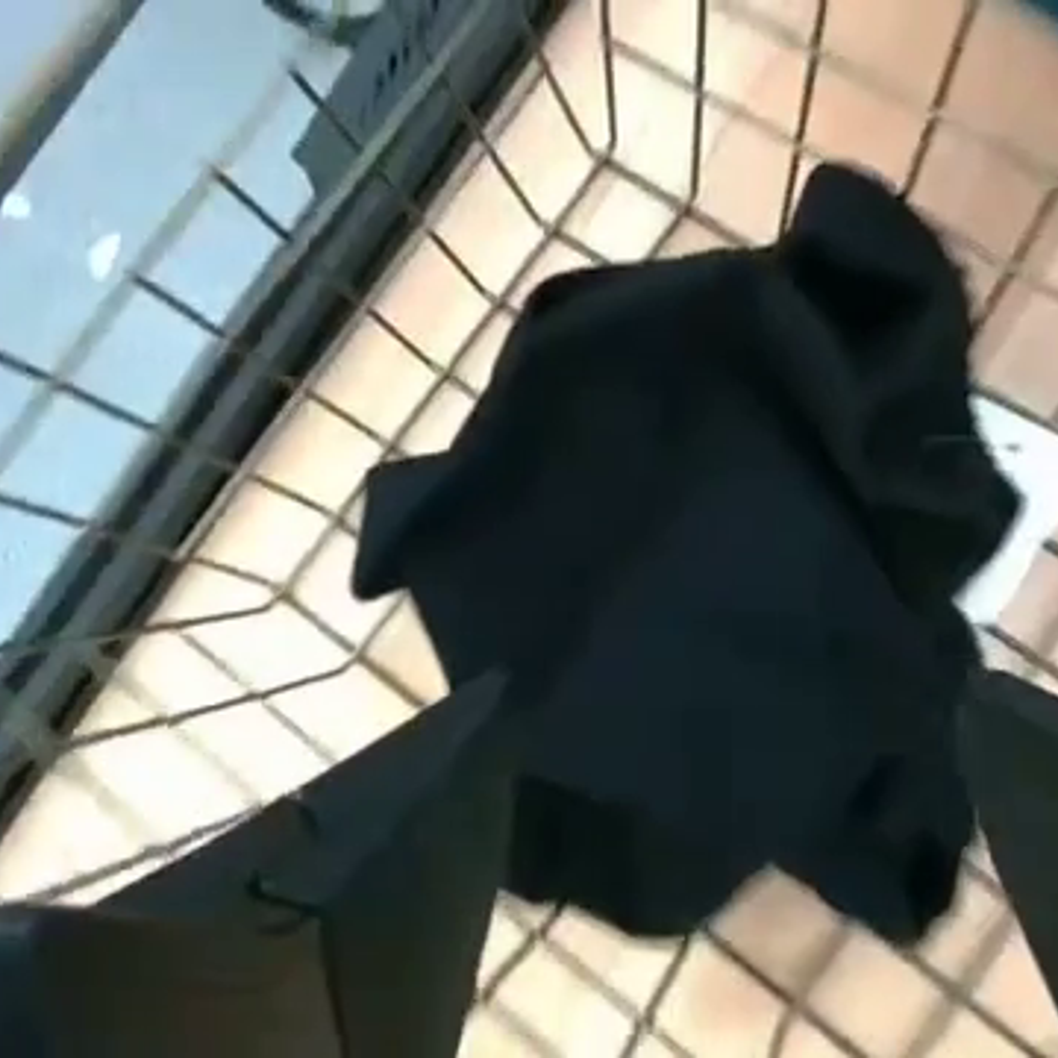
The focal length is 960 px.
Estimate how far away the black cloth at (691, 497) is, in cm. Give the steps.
Actual span ≈ 13.4 cm
Edge pixels: (628, 934), (727, 251)
Apparent span = √((727 - 628)² + (934 - 251)²) = 690 px
Depth = focal length × actual span / apparent span = 960 × 13.4 / 690 = 18.6 cm
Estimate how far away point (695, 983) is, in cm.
22.2
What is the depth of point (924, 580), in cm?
18.0
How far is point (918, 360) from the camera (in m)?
0.182
